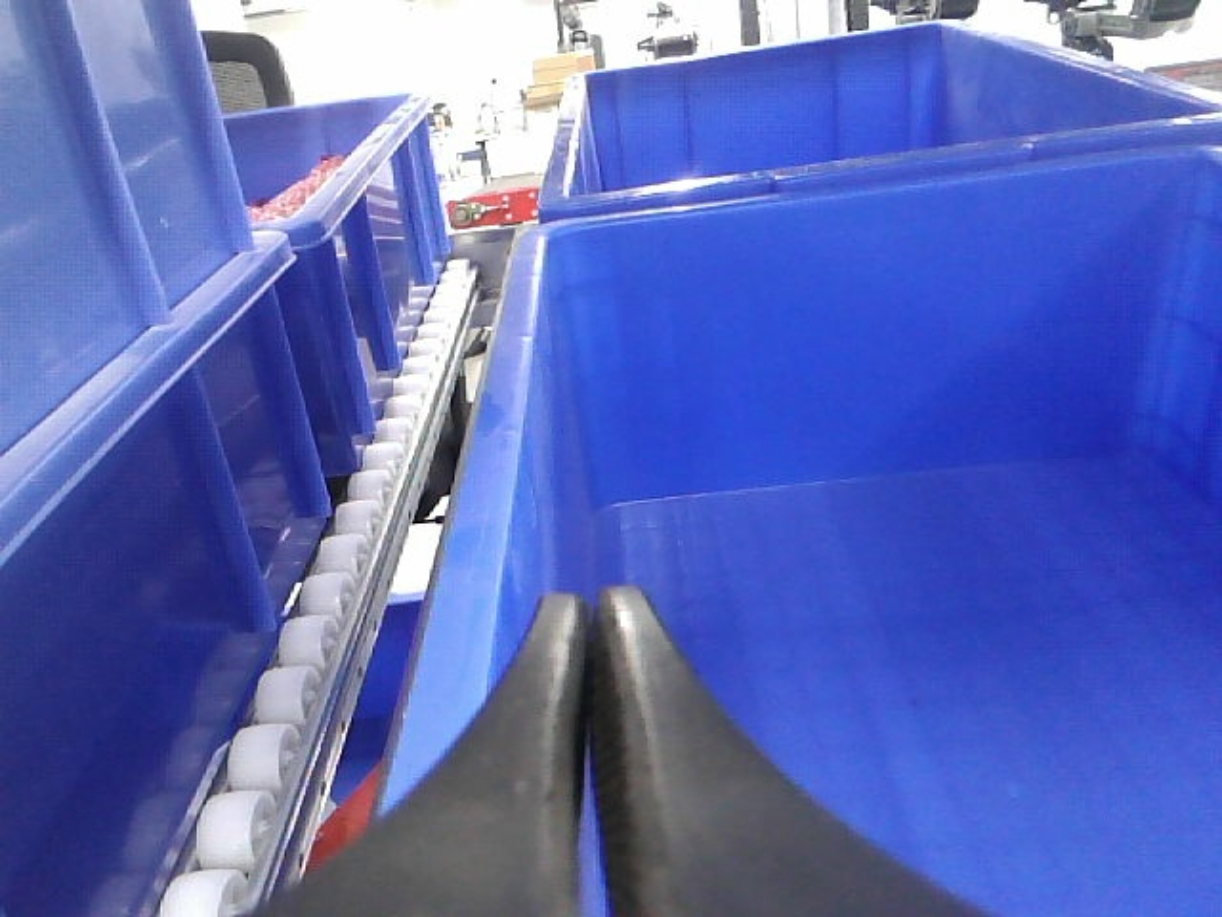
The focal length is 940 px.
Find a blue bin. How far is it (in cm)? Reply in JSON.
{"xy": [684, 132], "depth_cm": 89.6}
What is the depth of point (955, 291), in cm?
47.1
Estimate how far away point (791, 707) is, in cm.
38.3
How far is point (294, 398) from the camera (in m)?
0.553
